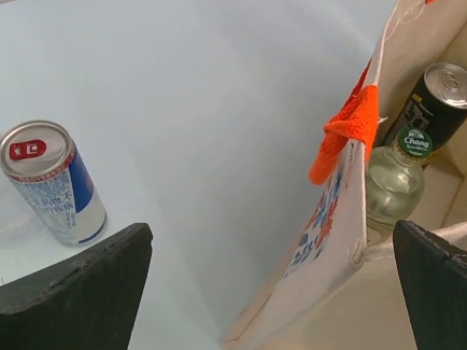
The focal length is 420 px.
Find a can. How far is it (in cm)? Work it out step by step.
Pixel: (39, 156)
Opposite edges: (27, 201), (83, 164)
Apparent size = √((83 - 27)² + (201 - 164)²) = 67 px
True size ≈ 4.9 cm
Depth = focal length · true size / apparent size = 420 · 4.9 / 67 = 30.7 cm
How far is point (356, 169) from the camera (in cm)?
18.8
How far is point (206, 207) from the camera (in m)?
0.448
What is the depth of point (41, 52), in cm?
53.0
